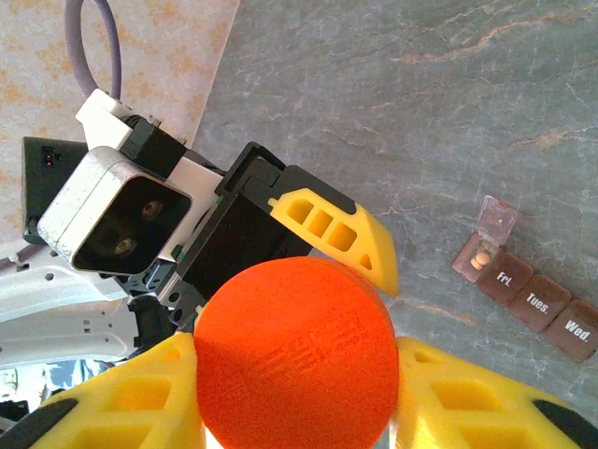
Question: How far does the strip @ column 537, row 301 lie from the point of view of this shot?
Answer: About 27.3 centimeters.

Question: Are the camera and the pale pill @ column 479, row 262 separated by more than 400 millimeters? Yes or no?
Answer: No.

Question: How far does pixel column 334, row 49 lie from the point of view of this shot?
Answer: About 46.4 centimeters.

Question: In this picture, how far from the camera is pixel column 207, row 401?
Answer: About 8.3 centimeters.

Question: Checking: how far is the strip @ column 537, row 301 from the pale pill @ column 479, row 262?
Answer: About 5.1 centimeters.

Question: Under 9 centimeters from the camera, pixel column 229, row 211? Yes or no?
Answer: No.

